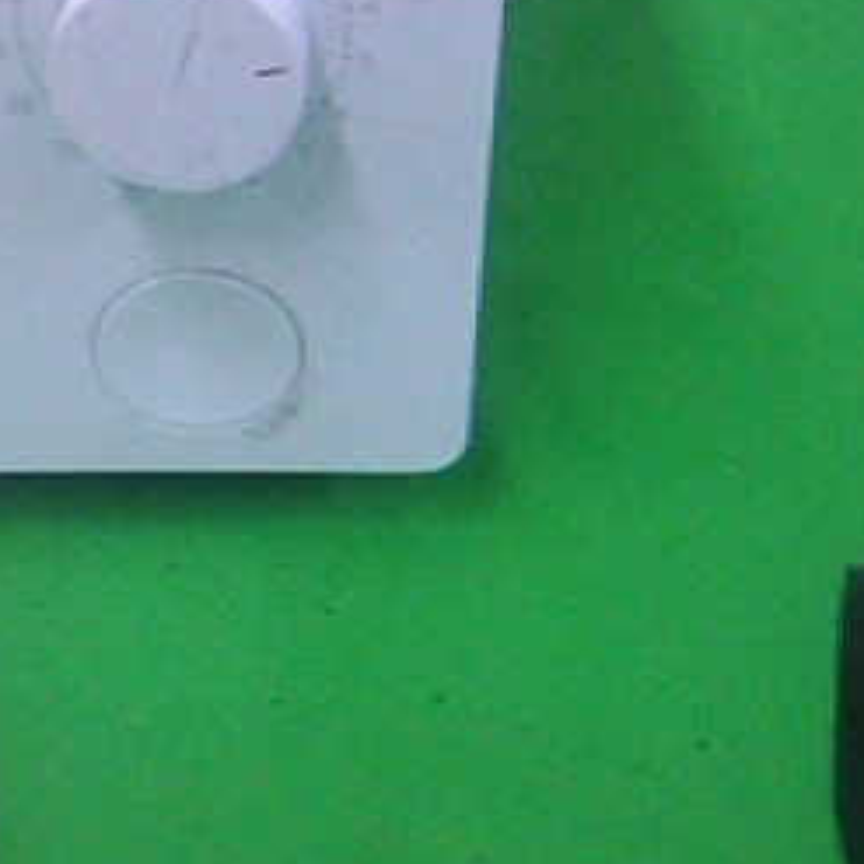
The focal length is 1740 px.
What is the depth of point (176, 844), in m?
0.273
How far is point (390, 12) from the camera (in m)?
0.257
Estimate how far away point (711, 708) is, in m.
0.296
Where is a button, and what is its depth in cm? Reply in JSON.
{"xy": [197, 348], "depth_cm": 29.4}
